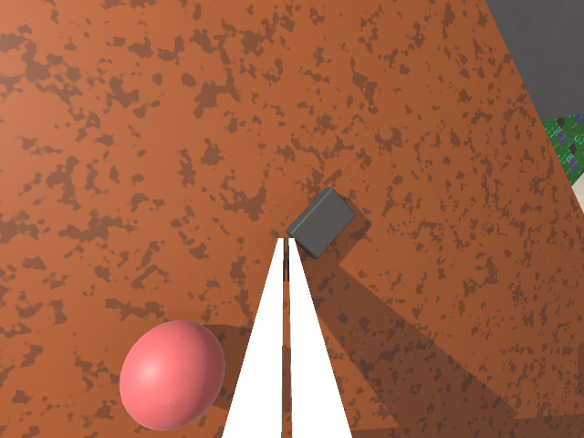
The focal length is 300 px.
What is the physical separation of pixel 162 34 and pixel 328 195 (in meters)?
0.112

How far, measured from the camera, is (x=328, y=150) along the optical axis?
17.1cm

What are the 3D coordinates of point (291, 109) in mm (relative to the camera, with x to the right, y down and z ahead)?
(0, -60, 162)

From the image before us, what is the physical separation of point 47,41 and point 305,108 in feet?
0.388

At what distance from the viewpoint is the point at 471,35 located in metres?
0.198

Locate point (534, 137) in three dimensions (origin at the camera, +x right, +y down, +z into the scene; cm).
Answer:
(18.4, -6.2, 22.5)

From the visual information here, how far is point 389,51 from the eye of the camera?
17.9 centimetres

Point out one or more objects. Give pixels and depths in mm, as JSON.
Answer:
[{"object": "ball", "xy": [172, 375], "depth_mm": 112}, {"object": "block", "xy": [321, 223], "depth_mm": 160}]

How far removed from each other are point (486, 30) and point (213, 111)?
0.644 feet

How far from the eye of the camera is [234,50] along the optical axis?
15.0 centimetres

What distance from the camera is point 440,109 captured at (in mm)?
194

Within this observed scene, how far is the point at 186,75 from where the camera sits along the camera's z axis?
144 mm

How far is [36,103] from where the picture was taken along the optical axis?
12.6 centimetres

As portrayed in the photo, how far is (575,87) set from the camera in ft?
3.094

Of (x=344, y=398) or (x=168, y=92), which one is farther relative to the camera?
(x=344, y=398)

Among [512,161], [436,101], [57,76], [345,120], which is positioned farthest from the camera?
[512,161]

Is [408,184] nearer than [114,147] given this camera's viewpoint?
No

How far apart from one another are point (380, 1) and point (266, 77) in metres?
0.087
